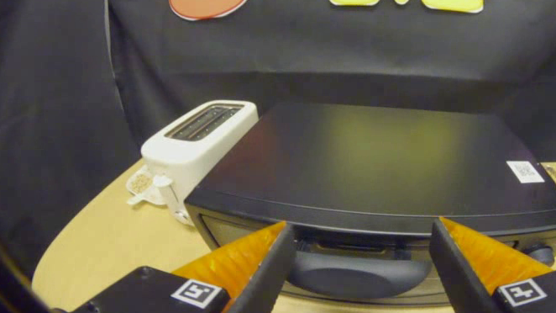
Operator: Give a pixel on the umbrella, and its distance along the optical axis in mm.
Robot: no umbrella in this image
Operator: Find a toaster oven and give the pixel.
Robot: (379, 171)
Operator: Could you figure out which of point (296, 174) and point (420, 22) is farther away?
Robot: point (420, 22)
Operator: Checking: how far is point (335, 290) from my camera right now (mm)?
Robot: 147
